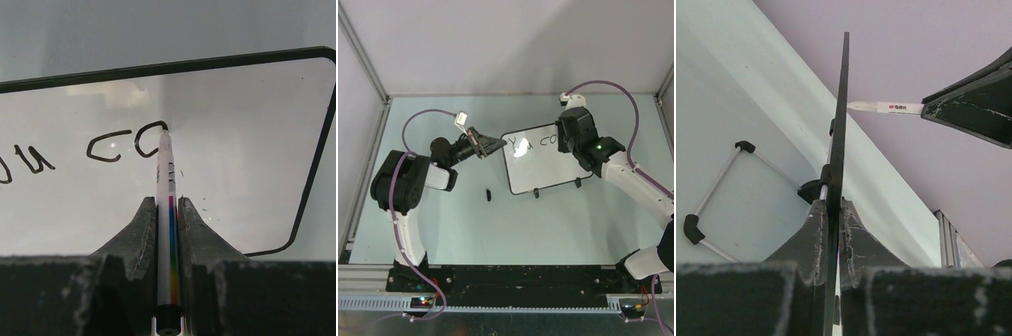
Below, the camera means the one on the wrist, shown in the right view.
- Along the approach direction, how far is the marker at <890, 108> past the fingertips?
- 151 millimeters in the pointing direction.
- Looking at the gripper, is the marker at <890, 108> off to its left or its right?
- My answer: right.
